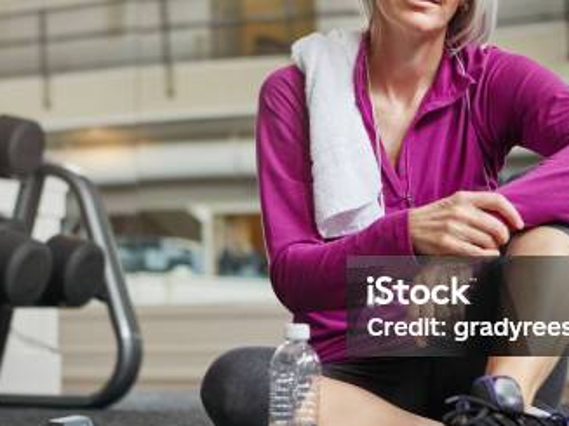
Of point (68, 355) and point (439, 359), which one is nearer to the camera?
point (439, 359)

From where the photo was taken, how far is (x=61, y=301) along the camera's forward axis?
128 inches

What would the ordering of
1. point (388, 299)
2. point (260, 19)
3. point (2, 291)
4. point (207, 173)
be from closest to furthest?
point (388, 299) < point (2, 291) < point (260, 19) < point (207, 173)

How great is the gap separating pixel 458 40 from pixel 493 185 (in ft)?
0.70

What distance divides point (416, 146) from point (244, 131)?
15.4 feet

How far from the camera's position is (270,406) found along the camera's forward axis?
5.11ft

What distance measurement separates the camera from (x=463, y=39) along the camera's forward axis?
172cm

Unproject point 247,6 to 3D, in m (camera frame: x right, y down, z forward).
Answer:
(-0.17, -0.96, 5.49)

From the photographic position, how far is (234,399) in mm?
1588

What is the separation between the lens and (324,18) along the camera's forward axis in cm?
528

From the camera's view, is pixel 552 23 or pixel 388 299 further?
pixel 552 23

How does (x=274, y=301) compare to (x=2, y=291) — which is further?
(x=274, y=301)

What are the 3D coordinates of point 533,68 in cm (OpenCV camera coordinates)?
(35, -20, 167)

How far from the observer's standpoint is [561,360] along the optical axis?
170 centimetres

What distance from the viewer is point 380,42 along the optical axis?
5.64ft

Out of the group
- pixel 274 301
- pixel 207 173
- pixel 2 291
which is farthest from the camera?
pixel 207 173

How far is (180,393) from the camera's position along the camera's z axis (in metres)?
4.23

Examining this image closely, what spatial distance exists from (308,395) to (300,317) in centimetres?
19

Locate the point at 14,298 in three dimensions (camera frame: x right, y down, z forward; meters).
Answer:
(-0.70, 0.22, 3.09)

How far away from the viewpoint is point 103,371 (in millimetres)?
4843

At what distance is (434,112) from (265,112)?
237 mm

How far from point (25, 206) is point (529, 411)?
219cm

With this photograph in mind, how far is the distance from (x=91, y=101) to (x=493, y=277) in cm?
508
